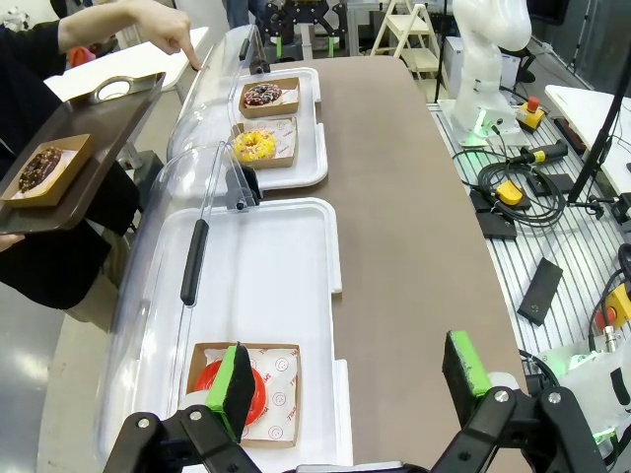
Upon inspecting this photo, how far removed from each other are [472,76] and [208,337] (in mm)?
866

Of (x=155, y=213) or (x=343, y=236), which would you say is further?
(x=343, y=236)

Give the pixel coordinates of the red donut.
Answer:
[205,383]

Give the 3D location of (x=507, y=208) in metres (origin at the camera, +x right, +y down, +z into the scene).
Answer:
(0.438, -0.074, 0.731)

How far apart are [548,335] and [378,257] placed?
1.274 ft

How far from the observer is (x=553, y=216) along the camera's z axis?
703mm

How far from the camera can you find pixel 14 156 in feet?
1.403

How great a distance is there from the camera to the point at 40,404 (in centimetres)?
126.0

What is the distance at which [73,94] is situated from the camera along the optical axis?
3.804 feet

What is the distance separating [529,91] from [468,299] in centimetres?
297.2

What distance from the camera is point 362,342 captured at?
468mm

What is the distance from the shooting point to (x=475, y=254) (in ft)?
1.748

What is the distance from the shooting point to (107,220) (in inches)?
28.20

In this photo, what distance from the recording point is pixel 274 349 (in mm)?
458

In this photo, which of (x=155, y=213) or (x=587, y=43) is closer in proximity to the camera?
(x=155, y=213)

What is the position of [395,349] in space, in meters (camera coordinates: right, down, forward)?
(0.109, 0.146, 0.457)

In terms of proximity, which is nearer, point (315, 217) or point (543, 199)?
point (315, 217)

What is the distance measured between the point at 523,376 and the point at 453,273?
0.624 ft
